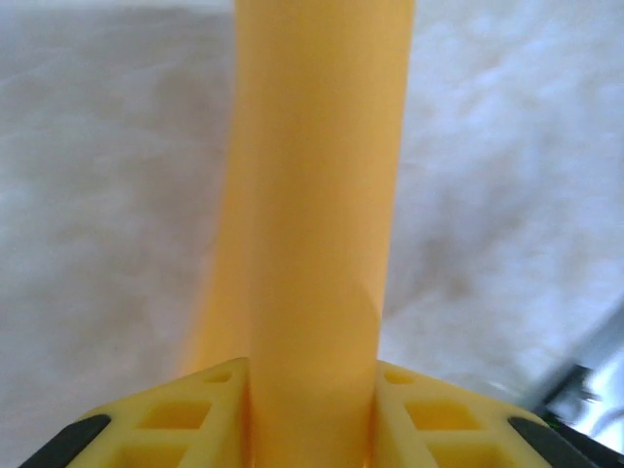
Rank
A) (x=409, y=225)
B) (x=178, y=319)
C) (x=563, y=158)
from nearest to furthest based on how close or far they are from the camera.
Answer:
(x=178, y=319)
(x=409, y=225)
(x=563, y=158)

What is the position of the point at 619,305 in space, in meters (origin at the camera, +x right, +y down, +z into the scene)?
(0.364, 0.079, 0.439)

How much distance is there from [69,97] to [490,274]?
0.268 meters

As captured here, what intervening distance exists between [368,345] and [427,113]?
16.8cm

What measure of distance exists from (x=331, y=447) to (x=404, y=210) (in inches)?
6.20

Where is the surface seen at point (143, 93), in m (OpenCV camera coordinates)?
(-0.055, -0.049, 0.130)

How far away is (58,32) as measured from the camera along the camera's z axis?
114mm

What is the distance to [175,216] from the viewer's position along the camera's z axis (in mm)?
144

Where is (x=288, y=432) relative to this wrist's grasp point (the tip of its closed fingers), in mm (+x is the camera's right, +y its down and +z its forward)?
(-4, 2, -22)

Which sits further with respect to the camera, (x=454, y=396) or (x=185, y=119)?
(x=185, y=119)

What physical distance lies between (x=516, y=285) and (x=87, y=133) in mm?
300

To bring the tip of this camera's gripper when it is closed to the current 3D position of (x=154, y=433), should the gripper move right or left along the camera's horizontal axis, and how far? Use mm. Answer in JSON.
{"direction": "left", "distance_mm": 24}

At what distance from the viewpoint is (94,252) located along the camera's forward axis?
13.1cm

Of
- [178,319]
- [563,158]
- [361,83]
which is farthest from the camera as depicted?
[563,158]

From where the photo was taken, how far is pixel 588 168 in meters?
0.326

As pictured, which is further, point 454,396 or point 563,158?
point 563,158

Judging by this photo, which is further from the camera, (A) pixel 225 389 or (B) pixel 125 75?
(B) pixel 125 75

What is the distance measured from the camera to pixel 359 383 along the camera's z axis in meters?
0.072

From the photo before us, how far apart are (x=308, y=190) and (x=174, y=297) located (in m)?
0.105

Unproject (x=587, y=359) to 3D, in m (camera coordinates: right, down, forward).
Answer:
(0.310, 0.134, 0.417)

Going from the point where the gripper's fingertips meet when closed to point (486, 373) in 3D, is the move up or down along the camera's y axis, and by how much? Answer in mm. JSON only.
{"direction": "down", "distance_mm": 73}

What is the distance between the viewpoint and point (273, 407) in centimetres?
7.2

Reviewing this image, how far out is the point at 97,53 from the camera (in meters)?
0.121

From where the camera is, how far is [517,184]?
26.9 cm

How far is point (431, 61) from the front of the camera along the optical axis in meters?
0.200

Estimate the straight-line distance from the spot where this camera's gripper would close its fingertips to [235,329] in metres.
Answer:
0.078
